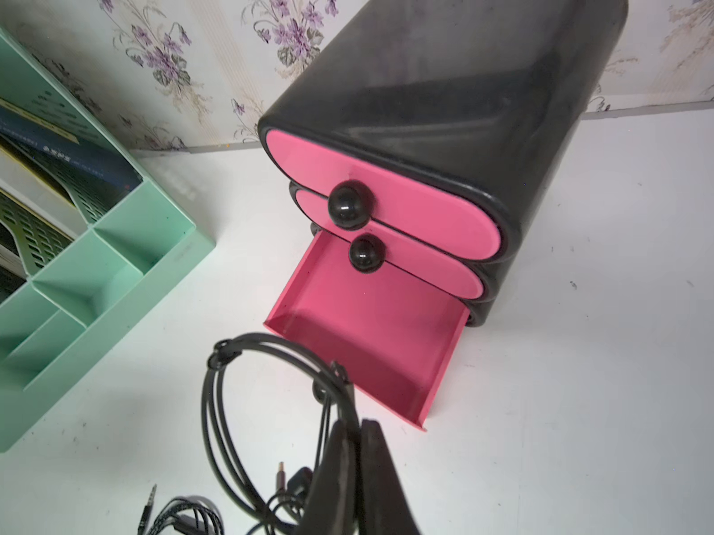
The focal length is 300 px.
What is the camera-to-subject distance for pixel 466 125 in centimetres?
16.2

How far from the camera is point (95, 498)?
294 millimetres

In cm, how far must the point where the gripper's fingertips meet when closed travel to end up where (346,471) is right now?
2.1

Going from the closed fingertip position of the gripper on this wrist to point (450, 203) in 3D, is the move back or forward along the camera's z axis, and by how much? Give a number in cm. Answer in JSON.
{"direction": "forward", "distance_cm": 6.1}

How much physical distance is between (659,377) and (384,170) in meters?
0.278

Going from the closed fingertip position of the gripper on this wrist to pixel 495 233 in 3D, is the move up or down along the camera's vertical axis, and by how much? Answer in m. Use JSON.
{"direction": "up", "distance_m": 0.066}

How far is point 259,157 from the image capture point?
47.0 centimetres

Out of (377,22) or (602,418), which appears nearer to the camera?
(377,22)

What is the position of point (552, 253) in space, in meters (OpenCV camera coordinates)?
(0.199, -0.014, 0.312)

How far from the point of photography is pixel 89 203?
0.412 metres

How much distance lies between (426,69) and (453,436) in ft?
0.860

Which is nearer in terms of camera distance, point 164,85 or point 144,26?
point 144,26

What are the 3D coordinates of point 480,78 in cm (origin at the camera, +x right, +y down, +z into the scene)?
(7.1, -10.2, 17.5)

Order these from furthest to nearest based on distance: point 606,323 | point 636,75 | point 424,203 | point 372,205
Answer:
point 636,75
point 606,323
point 372,205
point 424,203

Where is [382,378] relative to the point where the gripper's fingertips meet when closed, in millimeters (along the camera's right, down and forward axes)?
(26, 48, 191)

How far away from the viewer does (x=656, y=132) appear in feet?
1.148

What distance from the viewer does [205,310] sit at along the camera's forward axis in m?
0.364

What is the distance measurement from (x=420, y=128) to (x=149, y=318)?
1.280ft

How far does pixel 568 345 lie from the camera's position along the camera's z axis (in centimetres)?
27.2

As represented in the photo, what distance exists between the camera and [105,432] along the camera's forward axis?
0.323 metres

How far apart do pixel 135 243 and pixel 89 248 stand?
4.6cm

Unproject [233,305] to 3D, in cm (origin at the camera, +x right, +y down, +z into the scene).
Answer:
(-15.0, 4.2, 36.1)

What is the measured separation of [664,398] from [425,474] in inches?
7.72

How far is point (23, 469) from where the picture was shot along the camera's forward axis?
32.2cm

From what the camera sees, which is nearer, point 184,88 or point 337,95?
point 337,95

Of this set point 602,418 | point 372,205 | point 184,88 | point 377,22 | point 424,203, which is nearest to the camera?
point 424,203

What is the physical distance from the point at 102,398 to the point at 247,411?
18.8cm
